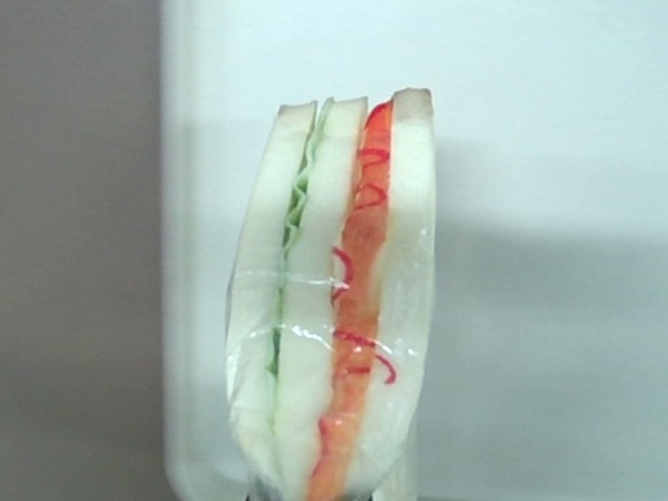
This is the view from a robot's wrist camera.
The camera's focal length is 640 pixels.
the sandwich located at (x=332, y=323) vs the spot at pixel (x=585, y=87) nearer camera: The sandwich located at (x=332, y=323).
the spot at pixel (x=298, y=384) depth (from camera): 12.7 cm.
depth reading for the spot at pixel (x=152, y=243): 27.8 cm.
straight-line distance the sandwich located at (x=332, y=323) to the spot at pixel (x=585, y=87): 17.0 cm.
